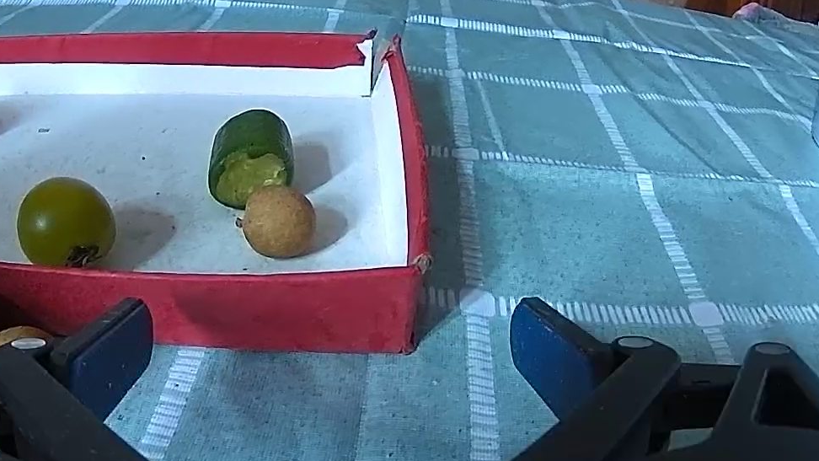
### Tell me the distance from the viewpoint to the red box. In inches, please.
12.6 in

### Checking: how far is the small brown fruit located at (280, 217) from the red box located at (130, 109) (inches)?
5.7 in

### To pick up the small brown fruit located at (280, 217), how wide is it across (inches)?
1.0 in

